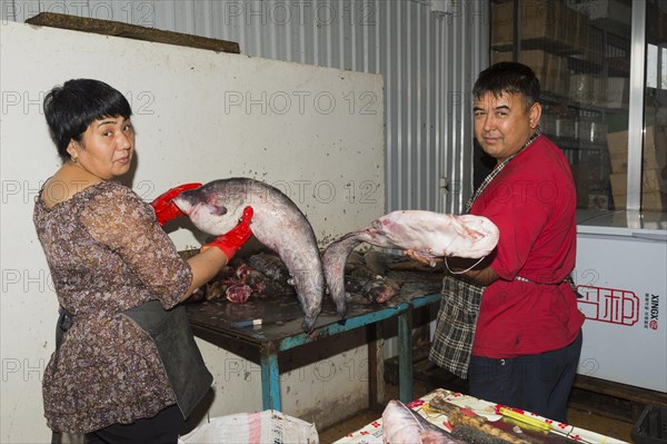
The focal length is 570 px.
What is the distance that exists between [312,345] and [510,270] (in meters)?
2.31

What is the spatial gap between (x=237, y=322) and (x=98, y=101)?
118 cm

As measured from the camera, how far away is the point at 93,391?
85.4 inches

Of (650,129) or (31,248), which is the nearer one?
(31,248)

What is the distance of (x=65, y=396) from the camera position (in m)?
2.18

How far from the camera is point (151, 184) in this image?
3.13 meters

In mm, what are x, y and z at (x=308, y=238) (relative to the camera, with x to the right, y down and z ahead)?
(-121, 81, 2742)

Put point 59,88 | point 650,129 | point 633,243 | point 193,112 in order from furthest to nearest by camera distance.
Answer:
point 650,129 → point 633,243 → point 193,112 → point 59,88

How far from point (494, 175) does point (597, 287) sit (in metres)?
2.30

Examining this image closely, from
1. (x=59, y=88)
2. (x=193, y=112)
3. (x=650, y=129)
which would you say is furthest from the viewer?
(x=650, y=129)

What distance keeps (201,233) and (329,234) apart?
1.01 m

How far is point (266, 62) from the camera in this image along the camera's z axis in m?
3.61

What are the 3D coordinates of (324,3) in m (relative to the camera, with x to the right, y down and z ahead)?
(-0.08, -1.74, 4.54)

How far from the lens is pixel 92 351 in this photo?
2131mm

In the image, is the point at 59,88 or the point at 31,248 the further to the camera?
the point at 31,248

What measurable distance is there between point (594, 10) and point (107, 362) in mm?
5875

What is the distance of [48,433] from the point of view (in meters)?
2.84

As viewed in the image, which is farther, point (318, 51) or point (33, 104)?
point (318, 51)

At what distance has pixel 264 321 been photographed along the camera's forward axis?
9.06 ft

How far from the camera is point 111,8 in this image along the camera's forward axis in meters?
3.41

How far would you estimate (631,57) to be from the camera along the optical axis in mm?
5582

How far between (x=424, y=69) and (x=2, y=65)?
3.94 meters

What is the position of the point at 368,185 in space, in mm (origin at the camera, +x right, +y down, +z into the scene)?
(264, -277, 4277)
